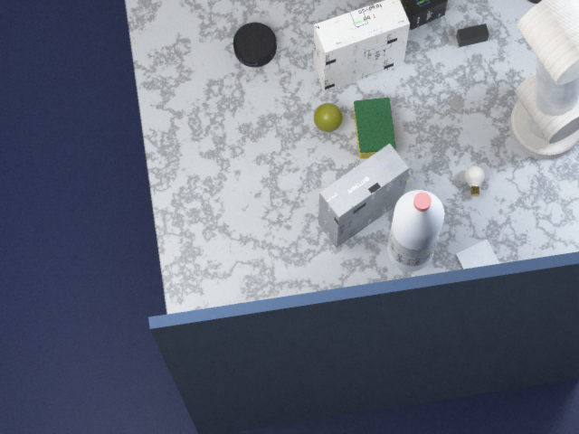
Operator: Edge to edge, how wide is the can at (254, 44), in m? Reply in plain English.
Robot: Looks like 0.08 meters.
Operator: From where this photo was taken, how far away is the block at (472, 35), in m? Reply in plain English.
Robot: I'd say 2.93 meters.
